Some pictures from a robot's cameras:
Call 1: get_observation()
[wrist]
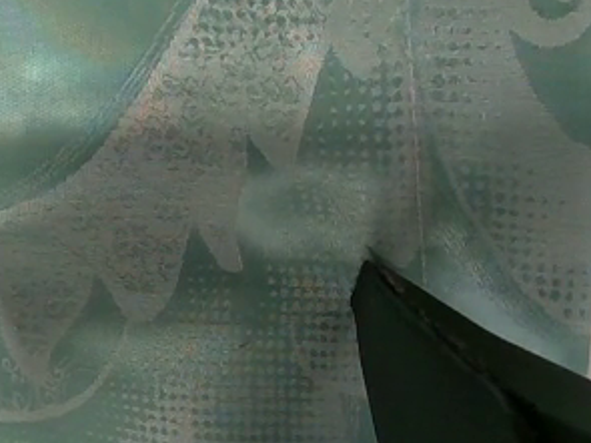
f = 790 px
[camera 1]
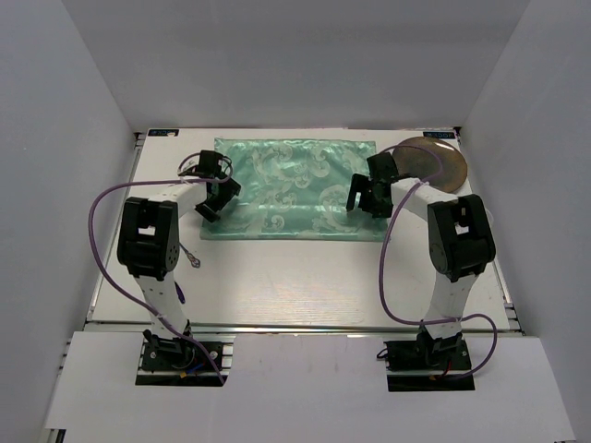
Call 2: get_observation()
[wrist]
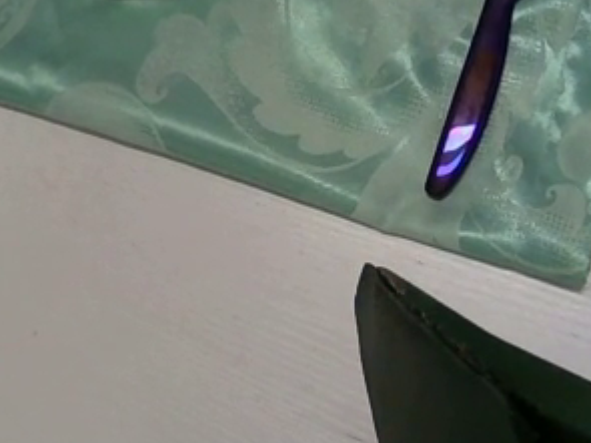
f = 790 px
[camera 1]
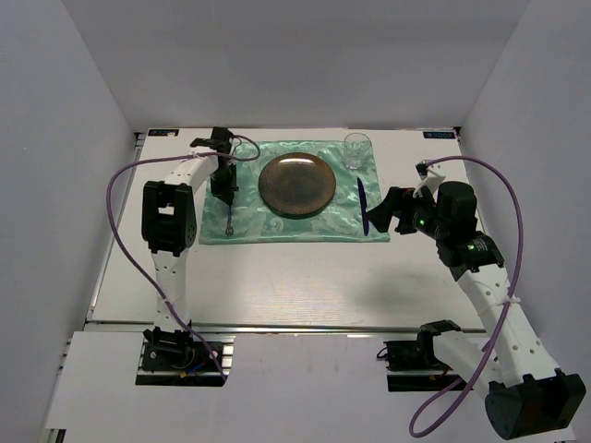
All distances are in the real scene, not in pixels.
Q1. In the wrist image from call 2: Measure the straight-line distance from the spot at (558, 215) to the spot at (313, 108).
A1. The distance is about 4.5 inches.

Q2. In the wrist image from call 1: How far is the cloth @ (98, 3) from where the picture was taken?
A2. Close to 5.2 inches.

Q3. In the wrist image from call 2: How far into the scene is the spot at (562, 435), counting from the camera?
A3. Close to 3.0 inches.

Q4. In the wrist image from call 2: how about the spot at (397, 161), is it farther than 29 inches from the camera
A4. No

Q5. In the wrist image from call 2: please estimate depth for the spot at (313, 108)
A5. Approximately 14.6 inches.

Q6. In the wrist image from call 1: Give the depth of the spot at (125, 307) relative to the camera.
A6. 6.2 inches.

